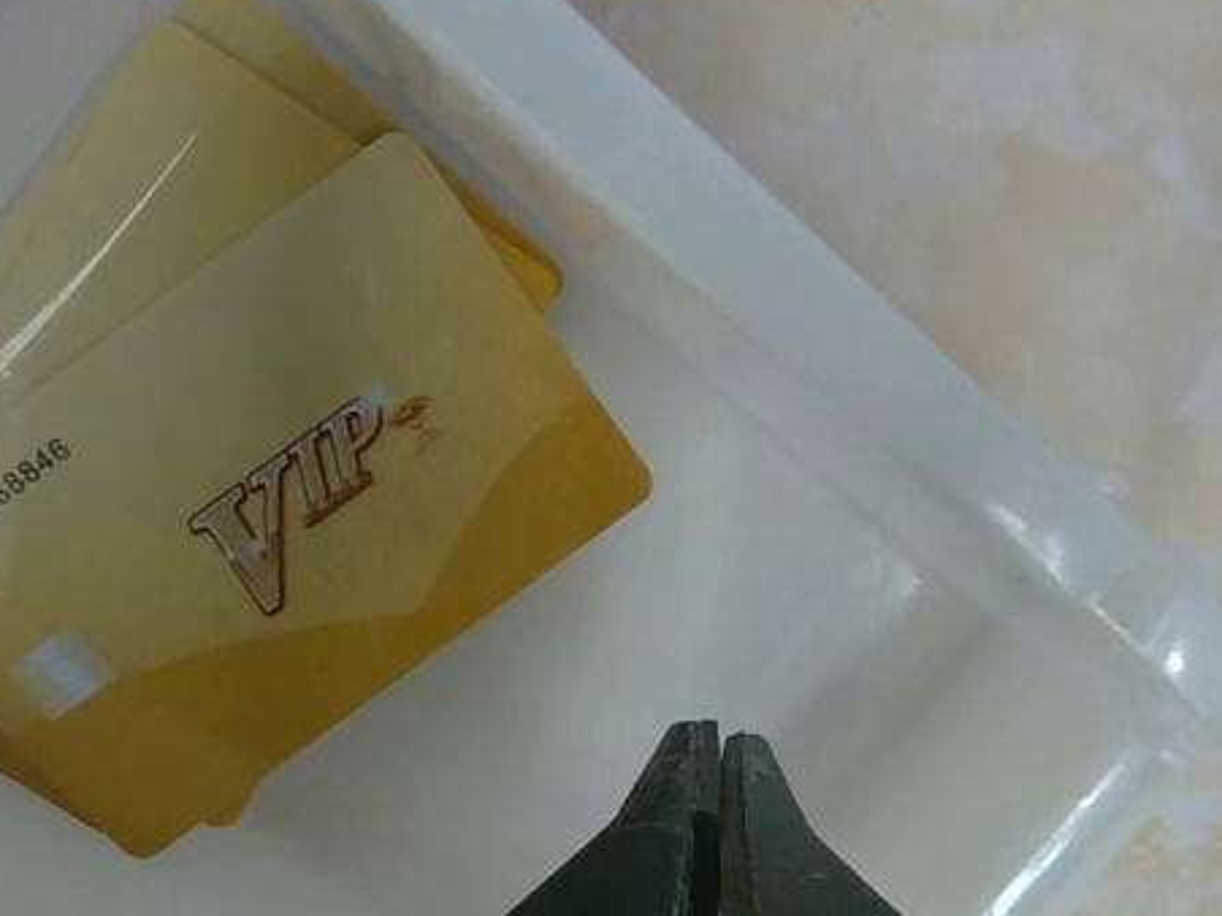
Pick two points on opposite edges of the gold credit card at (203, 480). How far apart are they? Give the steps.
Actual size ~ 5.4 cm
Edge pixels: (104, 342), (363, 704)
Size in pixels = sqrt((363 - 104)**2 + (704 - 342)**2) = 445 px
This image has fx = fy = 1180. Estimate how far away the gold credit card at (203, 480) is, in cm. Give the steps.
Depth = focal length * actual size / size in pixels = 1180 * 5.4 / 445 = 14.3 cm
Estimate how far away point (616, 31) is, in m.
0.166
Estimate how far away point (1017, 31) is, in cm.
17.6
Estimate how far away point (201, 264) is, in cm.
13.6
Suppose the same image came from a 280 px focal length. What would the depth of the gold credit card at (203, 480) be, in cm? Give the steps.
Depth = focal length * actual size / size in pixels = 280 * 5.4 / 445 = 3.4 cm
